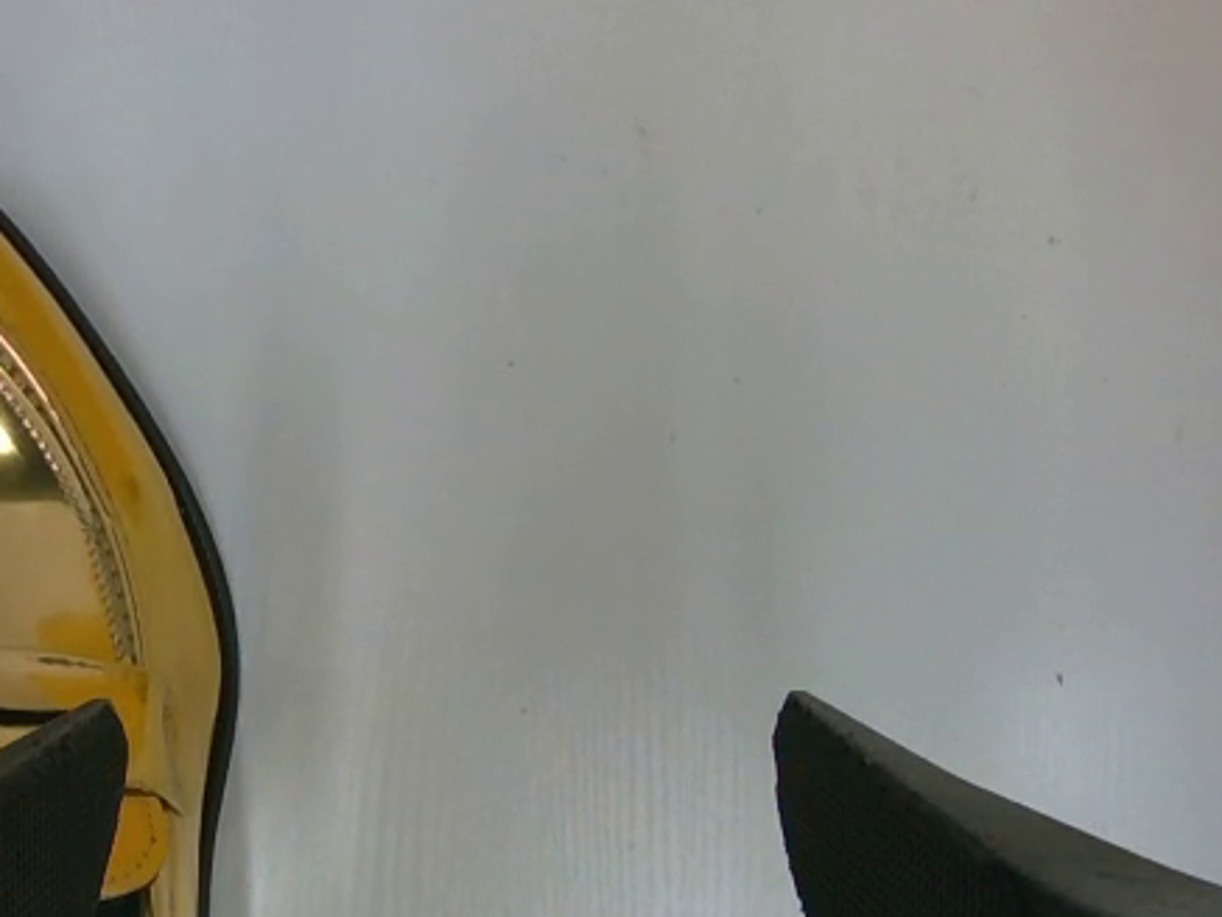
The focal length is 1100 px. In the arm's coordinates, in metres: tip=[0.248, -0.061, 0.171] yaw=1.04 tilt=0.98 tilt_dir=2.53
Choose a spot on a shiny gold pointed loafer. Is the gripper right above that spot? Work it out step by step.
Shiny gold pointed loafer: pixel (9, 557)
Spot straight below the gripper: (376, 706)
Offset right in the picture ≈ -0.087 m
Offset up in the picture ≈ 0.035 m
Picture right, in the arm's axes = (cos(yaw), sin(yaw)) = (cos(1.04), sin(1.04)) = (0.506, 0.862)
Picture up, in the arm's axes = (-sin(yaw), cos(yaw)) = (-0.862, 0.506)
Move = offset right × picture right + offset up × picture up = -0.087 × (0.506, 0.862) + 0.035 × (-0.862, 0.506) = (-0.074, -0.057) m
Target = tip + move = (0.248, -0.061) + (-0.074, -0.057) = (0.174, -0.118) m
Distance to move = √((-0.074)² + (-0.057)²) = 0.093 m
Lined up (within 0.02 m)? 0.093 ≥ 0.02, so no
